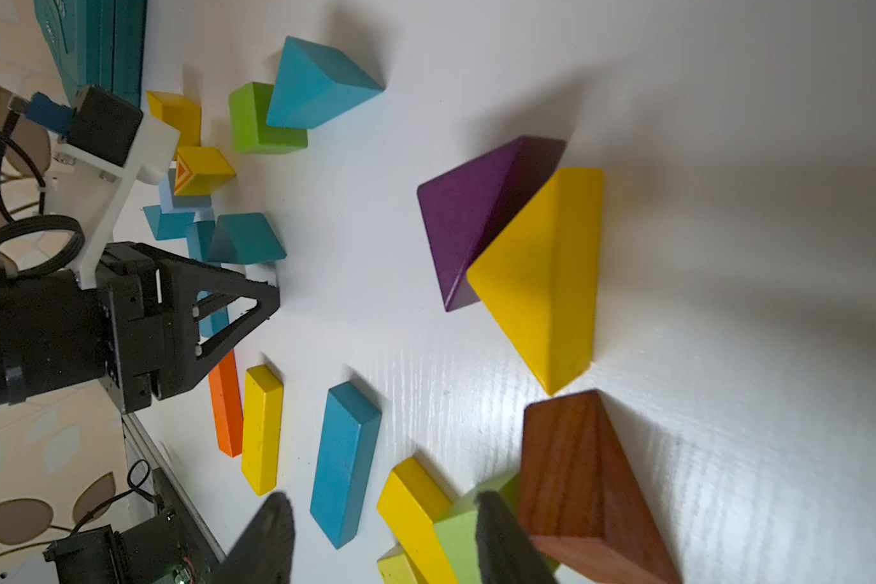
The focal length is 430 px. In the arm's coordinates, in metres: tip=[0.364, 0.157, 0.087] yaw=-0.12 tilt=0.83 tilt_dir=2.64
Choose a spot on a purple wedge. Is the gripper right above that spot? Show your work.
Purple wedge: at (471, 212)
Spot straight below the gripper: (535, 405)
Offset right in the picture ≈ -0.013 m
Offset up in the picture ≈ 0.062 m
Picture right, in the arm's axes = (cos(yaw), sin(yaw)) = (cos(-0.12), sin(-0.12)) = (0.993, -0.120)
Picture up, in the arm's axes = (-sin(yaw), cos(yaw)) = (0.120, 0.993)
Move = offset right × picture right + offset up × picture up = -0.013 × (0.993, -0.120) + 0.062 × (0.120, 0.993) = (-0.005, 0.063) m
Goal = tip + move = (0.364, 0.157) + (-0.005, 0.063) = (0.359, 0.220) m
Length of the move = √((-0.005)² + 0.063²) = 0.063 m
Lined up (within 0.02 m)? 0.063 ≥ 0.02, so no
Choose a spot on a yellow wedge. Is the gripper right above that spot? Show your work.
Yellow wedge: at (544, 278)
Spot straight below the gripper: (535, 405)
Offset right in the picture ≈ 0.010 m
Offset up in the picture ≈ 0.047 m
Picture right, in the arm's axes = (cos(yaw), sin(yaw)) = (cos(-0.12), sin(-0.12)) = (0.993, -0.120)
Picture up, in the arm's axes = (-sin(yaw), cos(yaw)) = (0.120, 0.993)
Move = offset right × picture right + offset up × picture up = 0.010 × (0.993, -0.120) + 0.047 × (0.120, 0.993) = (0.016, 0.045) m
Goal = tip + move = (0.364, 0.157) + (0.016, 0.045) = (0.380, 0.202) m
Length of the move = √(0.016² + 0.045²) = 0.048 m
Lined up (within 0.02 m)? 0.048 ≥ 0.02, so no
